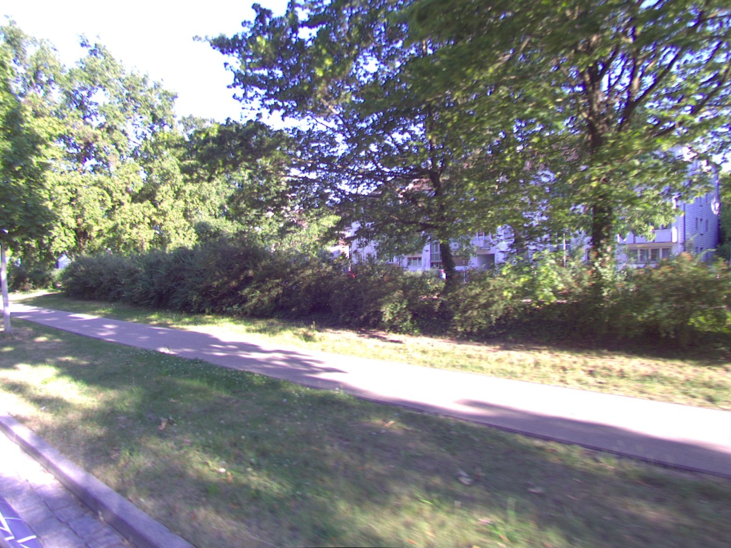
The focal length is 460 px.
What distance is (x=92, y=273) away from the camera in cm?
2143

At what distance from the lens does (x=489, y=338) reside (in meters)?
7.75

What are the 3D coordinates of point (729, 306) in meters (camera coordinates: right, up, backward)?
(5.15, -0.45, -6.63)

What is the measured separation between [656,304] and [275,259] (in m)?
9.29

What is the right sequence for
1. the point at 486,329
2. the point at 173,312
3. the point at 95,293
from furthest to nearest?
the point at 95,293 > the point at 173,312 > the point at 486,329

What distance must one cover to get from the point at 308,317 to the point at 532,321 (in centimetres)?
519

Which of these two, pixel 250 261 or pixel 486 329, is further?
pixel 250 261

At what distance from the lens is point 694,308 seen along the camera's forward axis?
6.74m

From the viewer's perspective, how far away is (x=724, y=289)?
21.9 ft

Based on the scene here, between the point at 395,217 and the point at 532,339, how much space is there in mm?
5913

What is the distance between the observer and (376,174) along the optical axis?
11845 mm

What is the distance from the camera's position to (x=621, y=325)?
7.71 metres

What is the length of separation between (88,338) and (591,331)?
944 cm

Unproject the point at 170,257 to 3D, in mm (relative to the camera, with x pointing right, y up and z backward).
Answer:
(-6713, 546, -15481)

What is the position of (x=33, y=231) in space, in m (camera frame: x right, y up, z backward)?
(-8.10, 1.01, -10.85)

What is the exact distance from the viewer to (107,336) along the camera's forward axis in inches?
353

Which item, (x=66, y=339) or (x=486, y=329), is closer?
(x=486, y=329)

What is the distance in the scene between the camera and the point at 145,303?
662 inches

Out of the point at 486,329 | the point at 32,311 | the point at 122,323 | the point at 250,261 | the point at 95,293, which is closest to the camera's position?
the point at 486,329

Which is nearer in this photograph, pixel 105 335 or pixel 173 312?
pixel 105 335

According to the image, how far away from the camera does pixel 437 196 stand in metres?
10.6

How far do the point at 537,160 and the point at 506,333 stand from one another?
661cm

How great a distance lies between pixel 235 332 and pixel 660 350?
23.5ft
